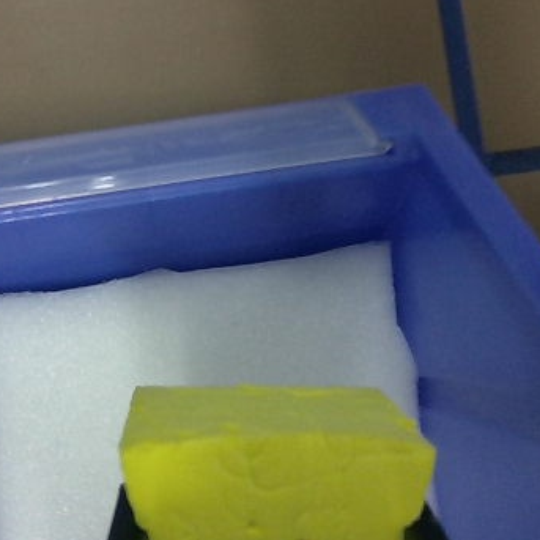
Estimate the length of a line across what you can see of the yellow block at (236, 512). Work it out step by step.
Physical size ~ 5.1 cm
Edges: (134, 512), (417, 512)
Size in the image = 417 - 134 = 283 px
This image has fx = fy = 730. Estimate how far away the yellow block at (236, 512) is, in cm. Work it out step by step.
Depth = focal length * physical size / size in the image = 730 * 5.1 / 283 = 13.2 cm
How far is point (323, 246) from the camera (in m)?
0.30
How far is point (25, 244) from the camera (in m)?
0.28
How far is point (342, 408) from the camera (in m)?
0.14
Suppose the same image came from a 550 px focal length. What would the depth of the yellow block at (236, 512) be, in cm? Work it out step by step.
Depth = focal length * physical size / size in the image = 550 * 5.1 / 283 = 9.9 cm
